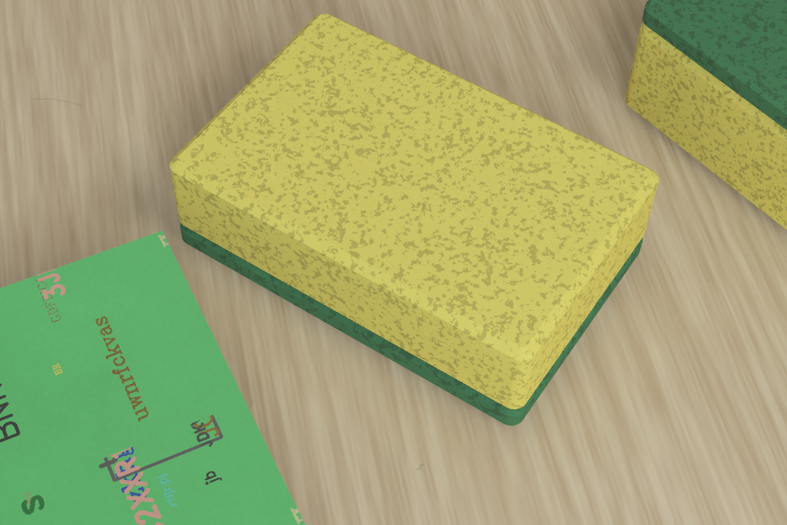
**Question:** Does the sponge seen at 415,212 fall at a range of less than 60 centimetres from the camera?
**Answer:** yes

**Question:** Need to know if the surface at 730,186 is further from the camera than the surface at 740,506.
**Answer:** yes

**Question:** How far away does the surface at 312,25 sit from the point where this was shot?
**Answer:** about 33.4 centimetres

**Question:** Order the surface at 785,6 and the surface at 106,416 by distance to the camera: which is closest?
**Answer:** the surface at 106,416

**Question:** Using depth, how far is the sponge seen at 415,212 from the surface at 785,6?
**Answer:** about 10.7 centimetres

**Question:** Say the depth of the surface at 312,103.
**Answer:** about 31.9 centimetres

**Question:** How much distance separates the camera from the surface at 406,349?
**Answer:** about 30.4 centimetres

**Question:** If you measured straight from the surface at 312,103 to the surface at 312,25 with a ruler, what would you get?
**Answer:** about 2.6 centimetres

